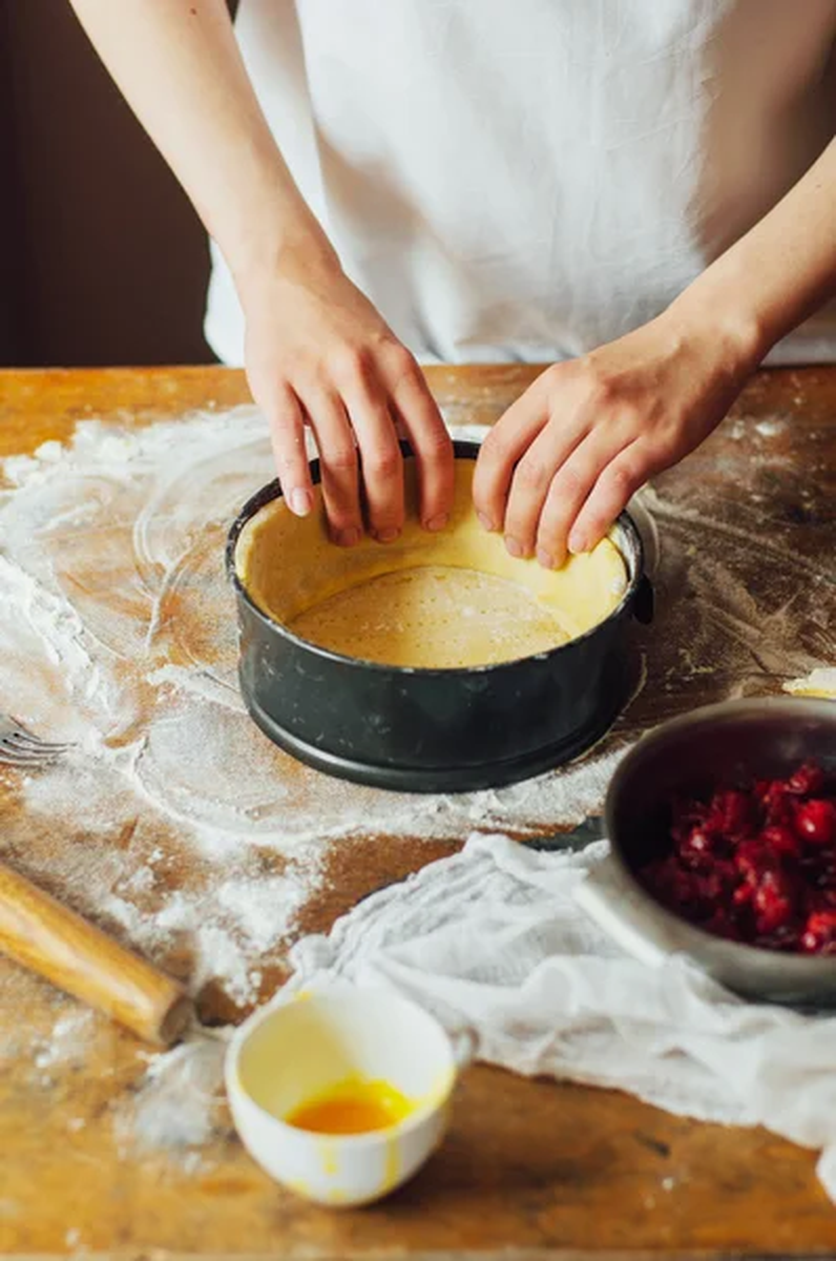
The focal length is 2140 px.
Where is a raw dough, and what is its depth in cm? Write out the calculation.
Pixel: (421, 587)
Edge pixels: (240, 570), (618, 604)
Size in the image = √((618 − 240)² + (604 − 570)²) = 380 px
Actual size ≈ 18.8 cm
Distance = focal length × actual size / size in the image = 2140 × 18.8 / 380 = 105.9 cm
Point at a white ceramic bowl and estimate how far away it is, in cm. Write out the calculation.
Pixel: (332, 1058)
Edge pixels: (232, 1108), (471, 1058)
Size in the image = √((471 − 232)² + (1108 − 1058)²) = 244 px
Actual size ≈ 9.1 cm
Distance = focal length × actual size / size in the image = 2140 × 9.1 / 244 = 79.8 cm
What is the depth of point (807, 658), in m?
1.029
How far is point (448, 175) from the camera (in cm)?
117.0
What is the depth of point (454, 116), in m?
1.146
